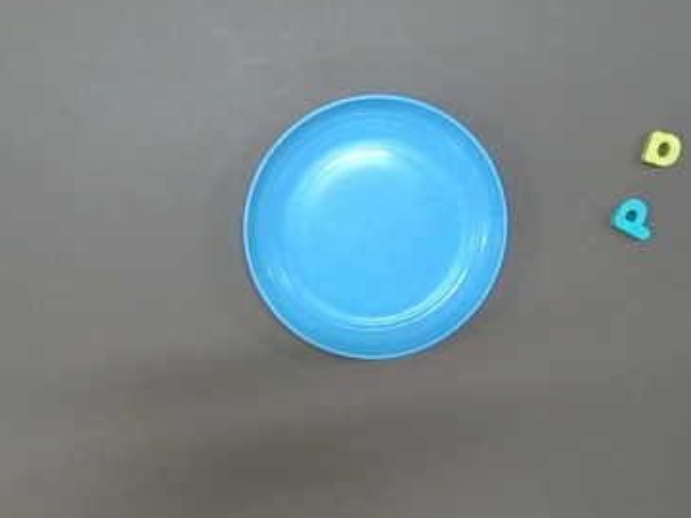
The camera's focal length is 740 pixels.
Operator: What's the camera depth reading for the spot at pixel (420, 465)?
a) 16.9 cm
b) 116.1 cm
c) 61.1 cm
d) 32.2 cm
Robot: c) 61.1 cm
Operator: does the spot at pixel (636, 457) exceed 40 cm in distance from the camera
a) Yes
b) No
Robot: a) Yes
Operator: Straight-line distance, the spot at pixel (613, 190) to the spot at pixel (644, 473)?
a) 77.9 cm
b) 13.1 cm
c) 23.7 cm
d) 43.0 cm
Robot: c) 23.7 cm
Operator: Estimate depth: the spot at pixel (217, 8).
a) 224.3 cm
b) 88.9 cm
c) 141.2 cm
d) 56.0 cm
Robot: d) 56.0 cm
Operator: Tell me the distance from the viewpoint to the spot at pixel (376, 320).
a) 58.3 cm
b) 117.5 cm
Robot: a) 58.3 cm
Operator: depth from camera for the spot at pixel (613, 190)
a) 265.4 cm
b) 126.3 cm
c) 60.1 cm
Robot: c) 60.1 cm
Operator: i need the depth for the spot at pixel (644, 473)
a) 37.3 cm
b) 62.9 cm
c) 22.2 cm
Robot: b) 62.9 cm
